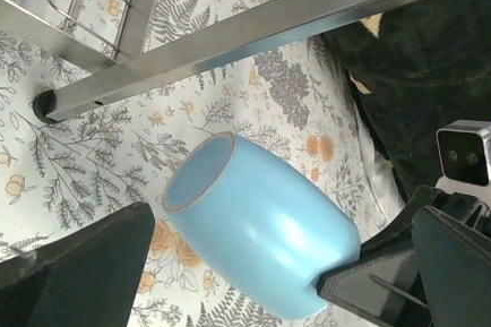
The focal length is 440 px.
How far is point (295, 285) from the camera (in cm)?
24.7
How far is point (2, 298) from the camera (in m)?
0.07
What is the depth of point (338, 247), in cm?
25.5
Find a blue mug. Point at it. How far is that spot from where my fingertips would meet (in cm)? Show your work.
Where the fingertips would meet: pixel (276, 211), depth ≈ 14.9 cm
Blue mug: pixel (260, 224), depth ≈ 23.3 cm
Ahead = object depth − fingertip depth = 23.3 − 14.9 = 8.4 cm
Right of the fingertips ≈ -1.0 cm
Down from the fingertips ≈ 1.7 cm
Straight-line distance = √(ahead² + right² + down²) = √(8.4² + (-1.0)² + 1.7²) = 8.6 cm
